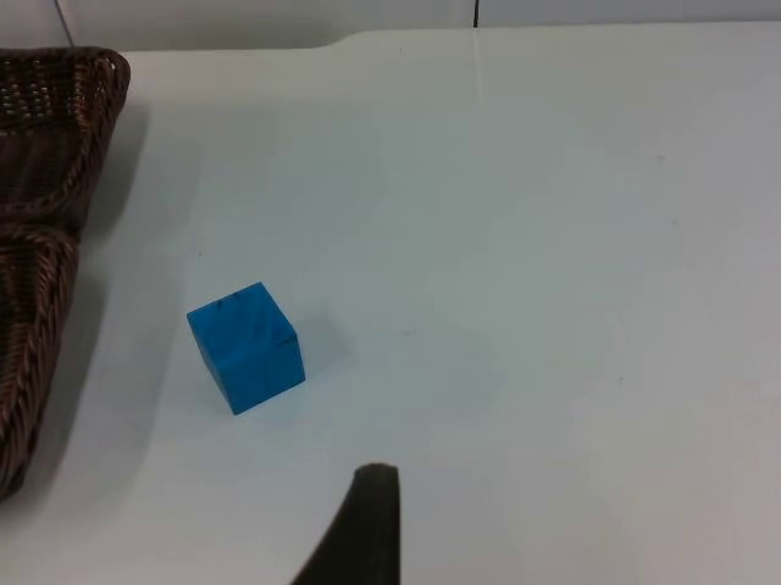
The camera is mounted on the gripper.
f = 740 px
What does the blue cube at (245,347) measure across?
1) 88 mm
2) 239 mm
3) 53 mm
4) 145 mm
3
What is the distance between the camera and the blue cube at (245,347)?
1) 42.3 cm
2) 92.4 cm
1
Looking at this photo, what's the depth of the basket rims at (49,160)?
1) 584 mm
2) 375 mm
1
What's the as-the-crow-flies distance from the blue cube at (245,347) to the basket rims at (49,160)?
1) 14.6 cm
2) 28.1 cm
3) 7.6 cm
2
